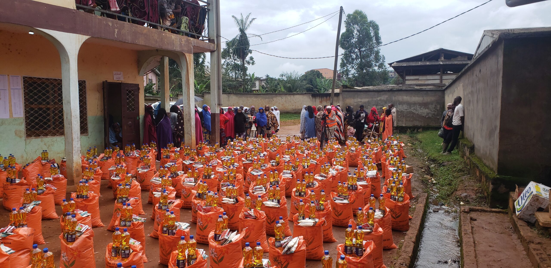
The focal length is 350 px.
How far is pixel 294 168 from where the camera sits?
266 inches

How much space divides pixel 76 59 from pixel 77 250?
4.40 metres

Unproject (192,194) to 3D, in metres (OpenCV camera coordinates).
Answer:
(-1.30, 0.93, 5.49)

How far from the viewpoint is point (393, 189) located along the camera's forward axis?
506 centimetres

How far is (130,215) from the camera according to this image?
3822 mm

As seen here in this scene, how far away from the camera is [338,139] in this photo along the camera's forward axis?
13266 mm

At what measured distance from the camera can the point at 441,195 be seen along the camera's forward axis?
23.0ft

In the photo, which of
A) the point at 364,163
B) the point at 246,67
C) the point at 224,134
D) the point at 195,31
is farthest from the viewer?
the point at 246,67

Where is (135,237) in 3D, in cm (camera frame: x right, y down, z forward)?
(-148, 110, 374)

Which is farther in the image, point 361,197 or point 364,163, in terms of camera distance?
point 364,163

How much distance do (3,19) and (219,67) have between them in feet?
18.6

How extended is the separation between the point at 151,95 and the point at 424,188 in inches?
717

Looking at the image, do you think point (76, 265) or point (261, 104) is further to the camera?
point (261, 104)

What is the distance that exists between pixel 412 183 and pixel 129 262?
245 inches

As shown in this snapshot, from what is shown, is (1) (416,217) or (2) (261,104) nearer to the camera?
(1) (416,217)

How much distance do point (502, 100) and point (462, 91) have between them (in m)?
6.13

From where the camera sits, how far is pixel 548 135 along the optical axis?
5.45 meters

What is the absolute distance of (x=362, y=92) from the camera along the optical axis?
18.0 m

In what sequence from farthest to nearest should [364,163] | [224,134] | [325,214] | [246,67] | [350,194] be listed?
[246,67]
[224,134]
[364,163]
[350,194]
[325,214]

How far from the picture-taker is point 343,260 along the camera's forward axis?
2.80m

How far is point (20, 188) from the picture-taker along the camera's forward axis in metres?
5.15

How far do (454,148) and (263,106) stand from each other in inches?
651

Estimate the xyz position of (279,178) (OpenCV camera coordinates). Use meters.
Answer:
(0.06, 0.76, 6.06)
